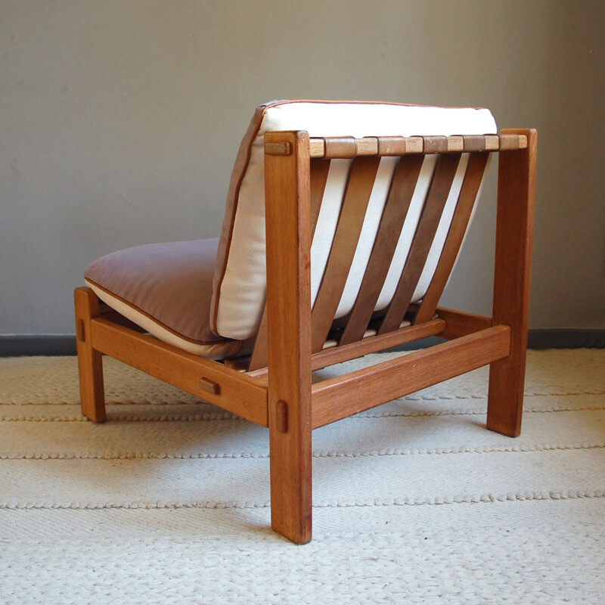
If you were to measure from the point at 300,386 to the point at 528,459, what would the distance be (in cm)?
61

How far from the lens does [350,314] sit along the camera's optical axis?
134 cm

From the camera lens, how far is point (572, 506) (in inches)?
49.3

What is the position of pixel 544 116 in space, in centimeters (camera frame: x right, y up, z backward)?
(70, 54, -205)

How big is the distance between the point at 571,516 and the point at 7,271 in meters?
1.66

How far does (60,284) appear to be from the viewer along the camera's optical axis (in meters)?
2.10

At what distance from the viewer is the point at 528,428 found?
1.59m

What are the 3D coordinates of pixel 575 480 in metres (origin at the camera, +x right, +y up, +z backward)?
(0.52, -0.34, -1.35)

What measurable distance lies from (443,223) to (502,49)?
884 mm

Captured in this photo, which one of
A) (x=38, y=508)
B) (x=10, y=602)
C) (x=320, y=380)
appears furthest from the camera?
(x=320, y=380)

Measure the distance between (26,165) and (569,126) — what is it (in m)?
1.57

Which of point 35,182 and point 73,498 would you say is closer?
point 73,498

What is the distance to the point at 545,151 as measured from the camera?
6.79 feet

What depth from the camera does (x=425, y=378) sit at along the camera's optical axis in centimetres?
134

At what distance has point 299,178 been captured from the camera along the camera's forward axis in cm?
101

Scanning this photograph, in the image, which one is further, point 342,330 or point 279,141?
point 342,330

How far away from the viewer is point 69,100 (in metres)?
1.99

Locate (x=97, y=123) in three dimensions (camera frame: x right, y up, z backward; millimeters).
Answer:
(-580, 506, -2006)

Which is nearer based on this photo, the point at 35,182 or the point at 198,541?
the point at 198,541

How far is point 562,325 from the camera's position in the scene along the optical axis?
221 centimetres

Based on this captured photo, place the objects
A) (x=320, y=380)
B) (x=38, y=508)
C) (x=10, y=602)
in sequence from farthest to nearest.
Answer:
(x=320, y=380) → (x=38, y=508) → (x=10, y=602)

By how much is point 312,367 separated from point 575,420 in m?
0.72

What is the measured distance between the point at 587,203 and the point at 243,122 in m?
1.04
